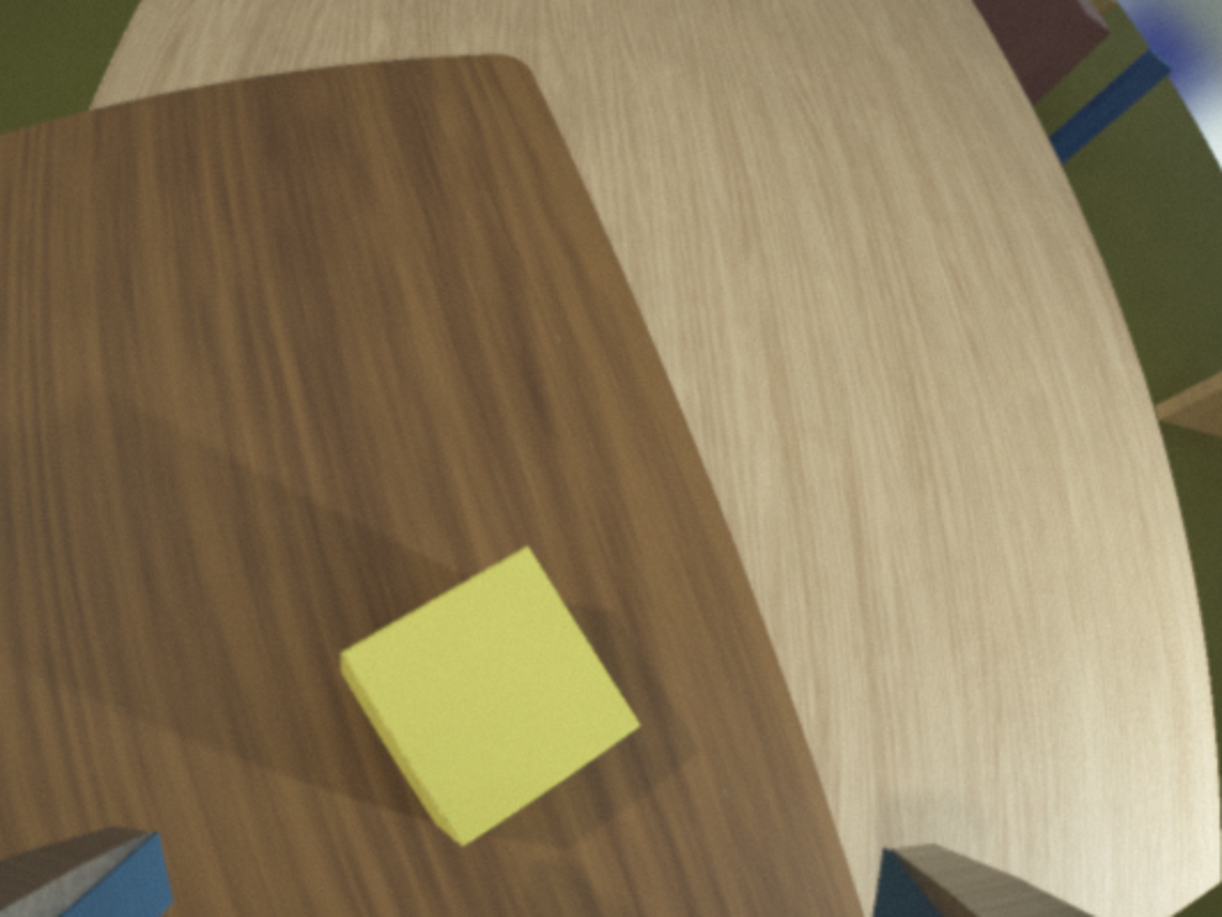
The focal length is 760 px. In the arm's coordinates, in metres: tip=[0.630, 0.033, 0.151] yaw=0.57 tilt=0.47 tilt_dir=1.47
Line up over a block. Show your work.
Block: pixel (488, 695)
Going straight down, the gripper lands at: (414, 813)
Error right in the image ≈ 0.013 m
Error up in the image ≈ 0.035 m
Image right, in the arm's axes = (cos(yaw), sin(yaw)) = (cos(0.57), sin(0.57)) = (0.842, 0.540)
Image up, in the arm's axes = (-sin(yaw), cos(yaw)) = (-0.540, 0.842)
Move = error right × image right + error up × image up = 0.013 × (0.842, 0.540) + 0.035 × (-0.540, 0.842) = (-0.008, 0.036) m
Target = tip + move = (0.630, 0.033) + (-0.008, 0.036) = (0.622, 0.069) m
Length of the move = √((-0.008)² + 0.036²) = 0.037 m
Lined up already (within 0.02 m)? 0.037 ≥ 0.02, so no
